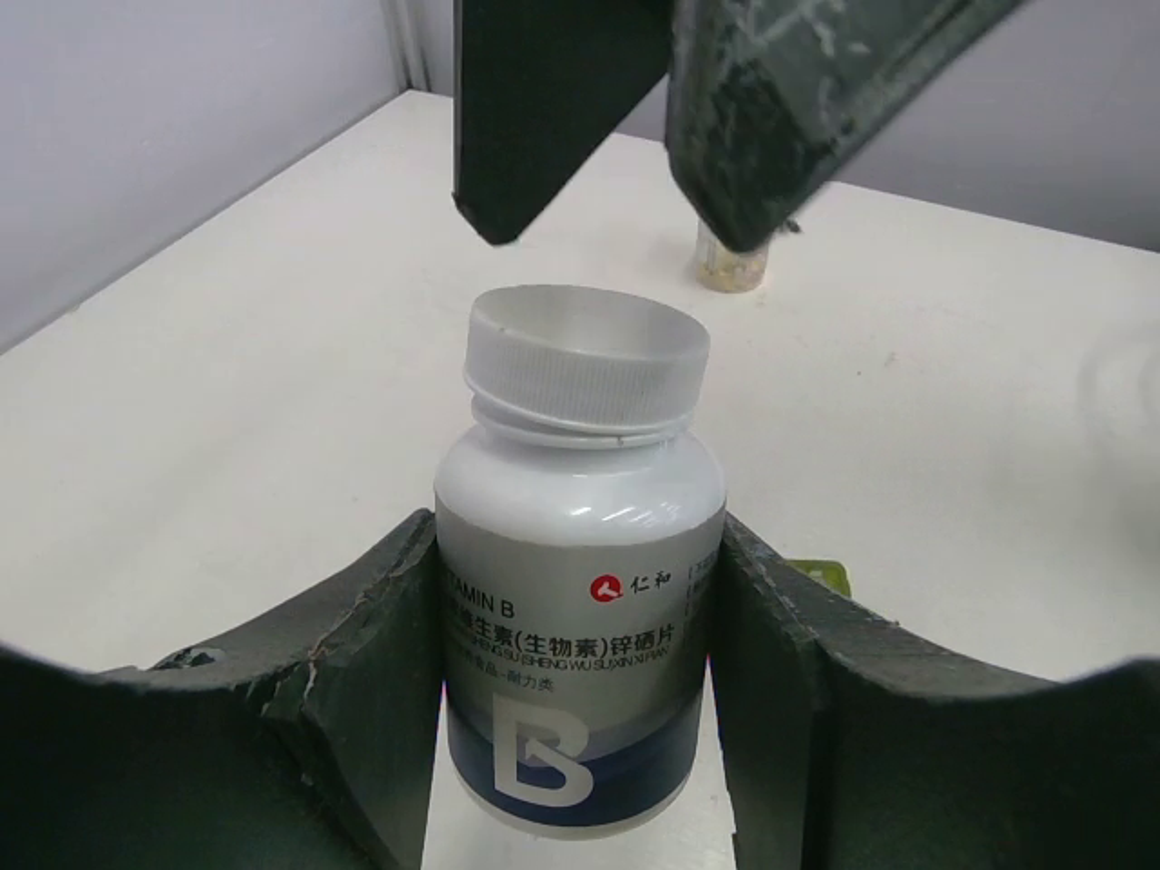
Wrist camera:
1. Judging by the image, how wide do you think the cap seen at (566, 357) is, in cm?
Around 3.6 centimeters, I'd say.
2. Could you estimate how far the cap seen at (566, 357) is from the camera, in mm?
Around 100 millimeters.
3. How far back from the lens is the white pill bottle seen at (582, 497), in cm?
Somewhere near 10.5 centimeters.
